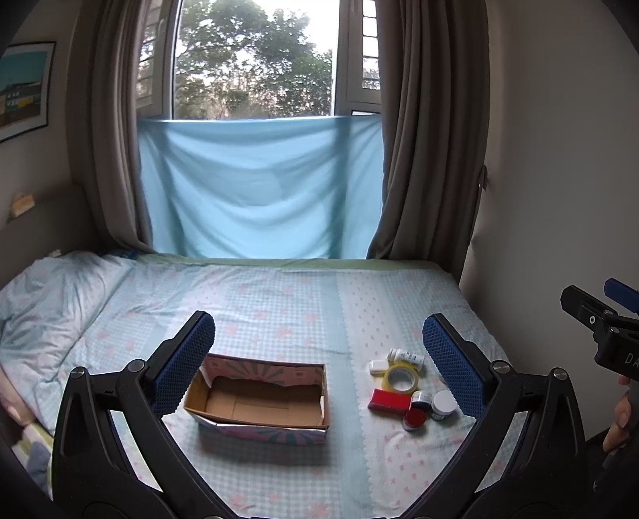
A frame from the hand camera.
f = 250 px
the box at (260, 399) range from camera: 22 in
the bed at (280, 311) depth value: 33 in
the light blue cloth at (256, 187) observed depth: 44 in
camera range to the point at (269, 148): 41 in
